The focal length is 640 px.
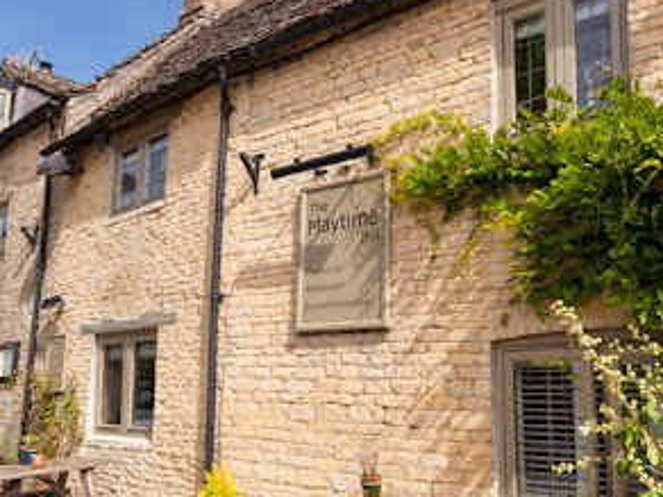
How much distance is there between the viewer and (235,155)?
26.0 feet

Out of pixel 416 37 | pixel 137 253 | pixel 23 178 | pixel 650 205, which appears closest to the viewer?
pixel 650 205

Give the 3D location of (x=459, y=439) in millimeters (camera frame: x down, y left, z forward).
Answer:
(1577, -1071, 5142)

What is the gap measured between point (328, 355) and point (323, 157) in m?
2.00

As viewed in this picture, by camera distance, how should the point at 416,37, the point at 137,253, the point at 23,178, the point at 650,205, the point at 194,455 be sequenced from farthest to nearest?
the point at 23,178
the point at 137,253
the point at 194,455
the point at 416,37
the point at 650,205

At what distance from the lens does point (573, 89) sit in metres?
5.27

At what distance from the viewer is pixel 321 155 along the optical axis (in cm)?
683

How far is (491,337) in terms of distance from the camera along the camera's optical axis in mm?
5080

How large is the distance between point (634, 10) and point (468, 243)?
221 centimetres

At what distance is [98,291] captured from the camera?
31.8 feet

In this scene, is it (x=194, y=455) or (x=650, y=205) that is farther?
(x=194, y=455)

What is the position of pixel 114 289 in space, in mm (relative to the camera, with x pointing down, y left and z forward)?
(604, 3018, 9350)

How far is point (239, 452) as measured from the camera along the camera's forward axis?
6.92m

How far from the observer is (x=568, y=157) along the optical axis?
14.8 feet

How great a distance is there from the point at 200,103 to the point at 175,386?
11.9 feet

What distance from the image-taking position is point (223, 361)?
24.0 feet

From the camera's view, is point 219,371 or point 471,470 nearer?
point 471,470

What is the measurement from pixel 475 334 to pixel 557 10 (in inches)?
112

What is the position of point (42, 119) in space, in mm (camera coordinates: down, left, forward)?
(-2296, 5168, 12295)

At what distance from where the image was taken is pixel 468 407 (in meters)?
5.14

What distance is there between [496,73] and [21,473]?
6802mm

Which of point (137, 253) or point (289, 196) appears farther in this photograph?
point (137, 253)

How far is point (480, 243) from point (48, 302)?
7.83 meters
